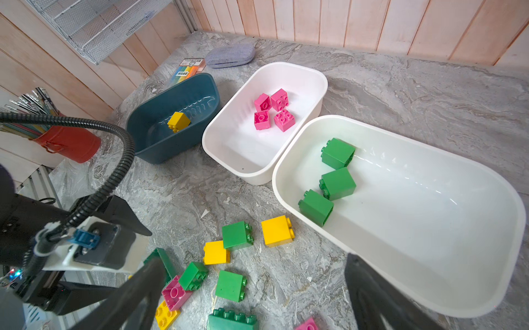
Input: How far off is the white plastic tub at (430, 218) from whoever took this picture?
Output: The camera is 24.8 centimeters from the white plastic tub at (430, 218).
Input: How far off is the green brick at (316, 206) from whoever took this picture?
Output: The camera is 26.6 centimeters from the green brick at (316, 206).
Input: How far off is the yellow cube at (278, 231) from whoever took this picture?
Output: The camera is 27.0 centimeters from the yellow cube at (278, 231).
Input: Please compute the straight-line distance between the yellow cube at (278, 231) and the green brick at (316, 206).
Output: Somewhere around 6.6 centimeters.
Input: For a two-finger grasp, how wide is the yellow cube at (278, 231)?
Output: Around 4.2 centimeters, I'd say.
